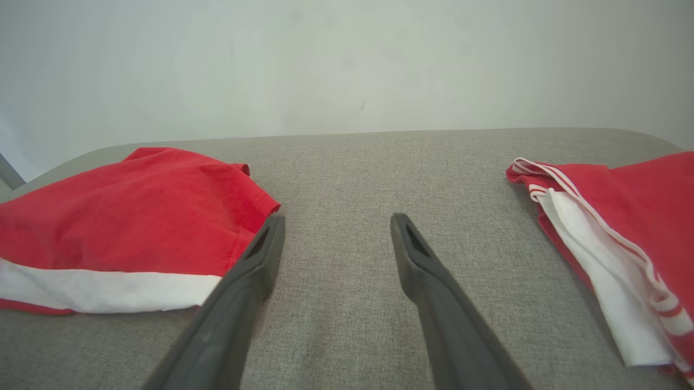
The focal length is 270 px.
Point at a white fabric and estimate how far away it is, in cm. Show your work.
Location: (83, 290)
Edges: (106, 312), (110, 272)
Size in the image = √((110 - 106)² + (312 - 272)²) = 40 px
Physical size ≈ 2.7 cm
Distance = focal length × physical size / size in the image = 270 × 2.7 / 40 = 18.2 cm
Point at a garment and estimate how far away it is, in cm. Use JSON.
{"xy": [126, 237], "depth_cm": 17.8}
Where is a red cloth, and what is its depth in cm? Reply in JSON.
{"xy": [637, 195], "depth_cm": 17.5}
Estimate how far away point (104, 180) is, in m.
0.217
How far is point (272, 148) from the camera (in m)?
0.378
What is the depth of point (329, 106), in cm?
55.5
